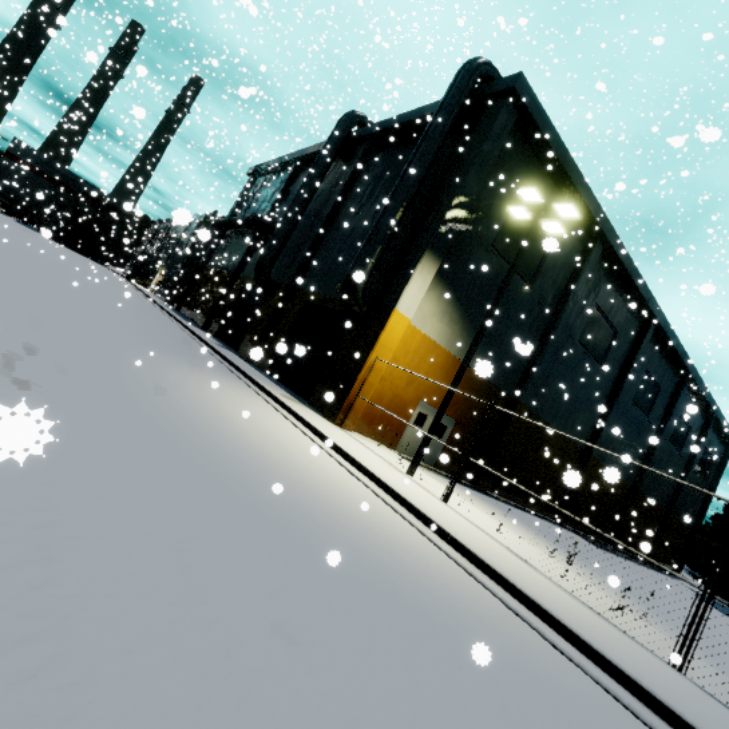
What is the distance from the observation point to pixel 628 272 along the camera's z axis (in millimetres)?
24642

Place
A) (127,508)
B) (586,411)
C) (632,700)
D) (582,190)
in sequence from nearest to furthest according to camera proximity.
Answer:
(127,508)
(632,700)
(582,190)
(586,411)

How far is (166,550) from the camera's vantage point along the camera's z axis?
3.63 meters

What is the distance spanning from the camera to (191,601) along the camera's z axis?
3.21 m

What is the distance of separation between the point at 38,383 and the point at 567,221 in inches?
919

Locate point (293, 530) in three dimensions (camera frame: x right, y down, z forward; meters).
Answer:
(-0.87, 2.03, 5.42)

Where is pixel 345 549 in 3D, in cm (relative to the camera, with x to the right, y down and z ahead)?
(-23, 238, 570)

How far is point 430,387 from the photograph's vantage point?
19.2 metres

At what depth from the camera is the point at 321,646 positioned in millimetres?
3481

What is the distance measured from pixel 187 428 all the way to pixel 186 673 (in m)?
5.04

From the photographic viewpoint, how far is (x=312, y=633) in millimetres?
3596

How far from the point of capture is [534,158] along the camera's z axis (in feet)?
63.4

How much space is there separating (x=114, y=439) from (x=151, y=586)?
8.79 ft

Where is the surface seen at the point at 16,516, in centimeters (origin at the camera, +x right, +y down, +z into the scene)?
(-244, 106, 311)

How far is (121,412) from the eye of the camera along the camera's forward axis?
20.6ft

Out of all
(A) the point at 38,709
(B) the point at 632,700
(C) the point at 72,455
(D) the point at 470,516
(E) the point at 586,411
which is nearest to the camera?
(A) the point at 38,709

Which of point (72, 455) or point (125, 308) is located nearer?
point (72, 455)

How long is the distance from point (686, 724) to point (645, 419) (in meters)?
33.4

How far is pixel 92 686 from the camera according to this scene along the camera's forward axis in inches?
88.1

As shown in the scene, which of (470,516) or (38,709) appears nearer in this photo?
(38,709)

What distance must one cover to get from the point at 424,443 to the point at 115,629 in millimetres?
11341

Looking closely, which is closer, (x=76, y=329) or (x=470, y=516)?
(x=76, y=329)

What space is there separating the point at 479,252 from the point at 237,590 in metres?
17.8
